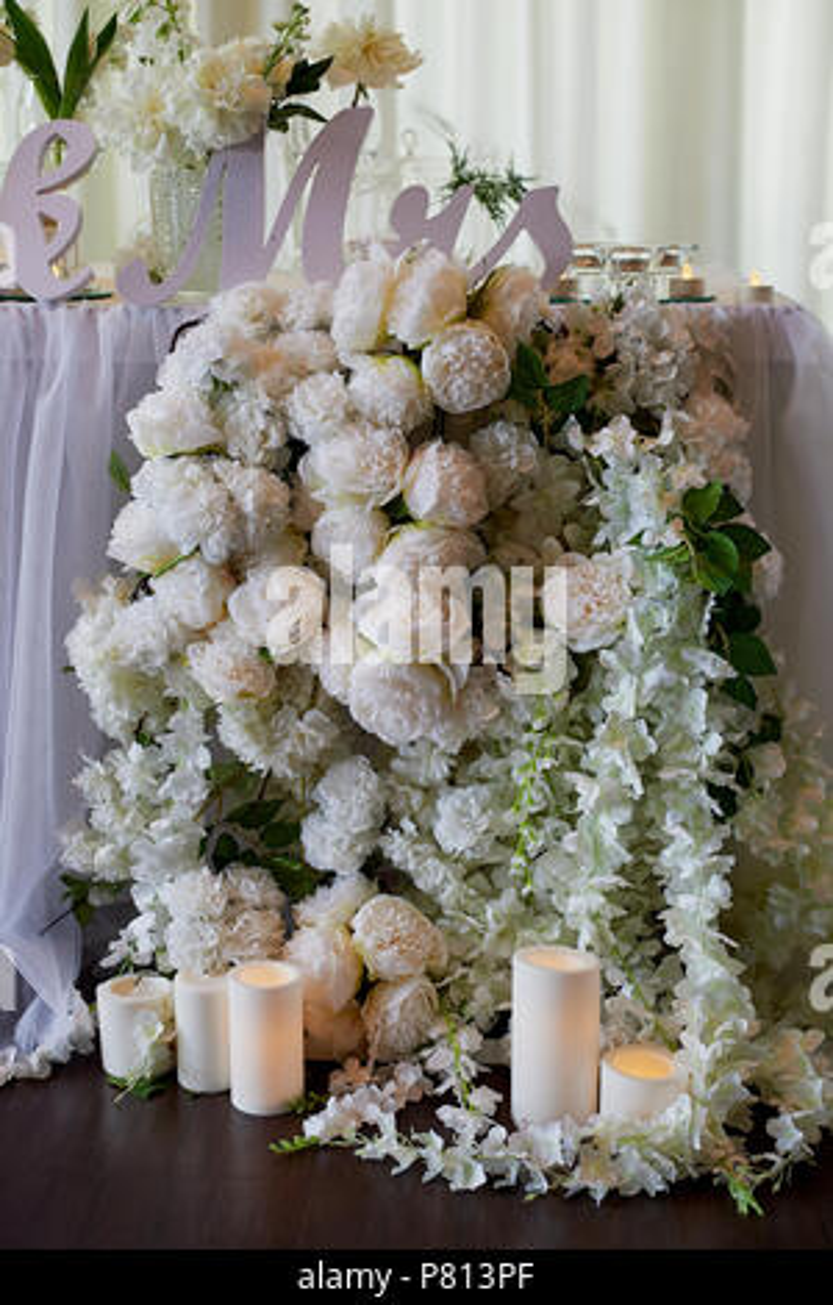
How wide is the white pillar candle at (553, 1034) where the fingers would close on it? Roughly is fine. 8 cm
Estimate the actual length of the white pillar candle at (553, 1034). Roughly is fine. 16 cm
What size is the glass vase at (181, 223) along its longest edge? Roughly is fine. 13 cm
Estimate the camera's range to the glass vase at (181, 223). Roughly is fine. 229 cm
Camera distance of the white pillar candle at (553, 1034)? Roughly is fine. 205 cm
